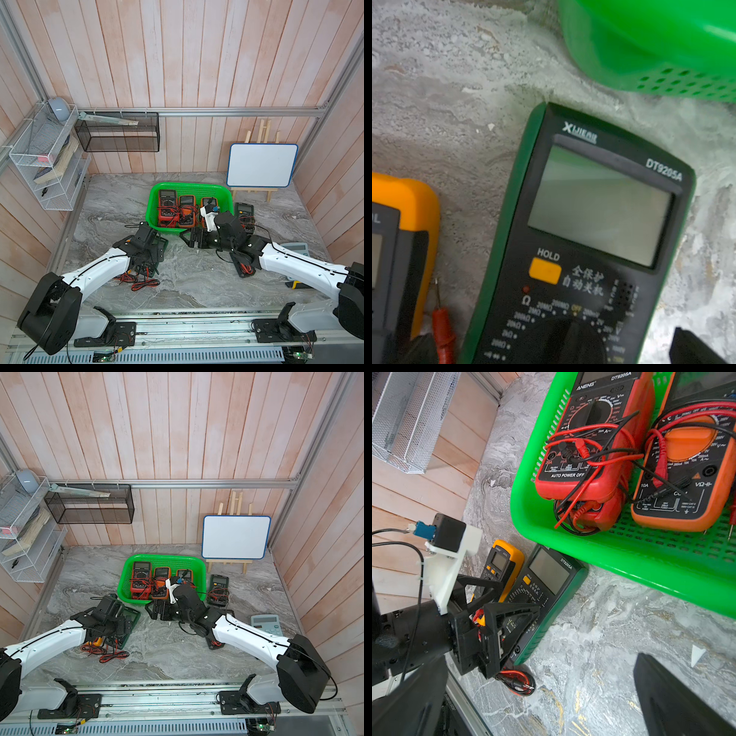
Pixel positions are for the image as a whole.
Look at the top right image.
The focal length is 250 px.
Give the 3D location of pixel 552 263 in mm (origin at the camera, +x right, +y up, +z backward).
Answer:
(-1, -32, -101)

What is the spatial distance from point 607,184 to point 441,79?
0.101 m

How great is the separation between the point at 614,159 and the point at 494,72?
8.0 cm

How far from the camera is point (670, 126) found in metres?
0.147

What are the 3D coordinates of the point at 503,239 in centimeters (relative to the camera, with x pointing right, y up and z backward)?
(-2.1, -2.2, -10.1)

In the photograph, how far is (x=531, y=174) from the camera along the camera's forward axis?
4.10 inches

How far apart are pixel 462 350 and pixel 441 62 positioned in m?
0.131

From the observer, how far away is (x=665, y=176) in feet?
0.379

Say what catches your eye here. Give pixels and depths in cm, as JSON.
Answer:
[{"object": "red probe", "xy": [443, 336], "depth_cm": 11.8}]

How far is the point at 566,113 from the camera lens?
107 millimetres

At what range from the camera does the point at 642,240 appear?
11.3 cm

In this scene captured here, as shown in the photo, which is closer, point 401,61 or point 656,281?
point 656,281

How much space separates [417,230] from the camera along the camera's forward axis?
0.102m

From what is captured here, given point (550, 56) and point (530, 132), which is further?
point (550, 56)

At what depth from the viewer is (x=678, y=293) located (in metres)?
0.139

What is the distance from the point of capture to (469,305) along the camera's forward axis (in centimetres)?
12.8

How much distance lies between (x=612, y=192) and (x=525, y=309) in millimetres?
59
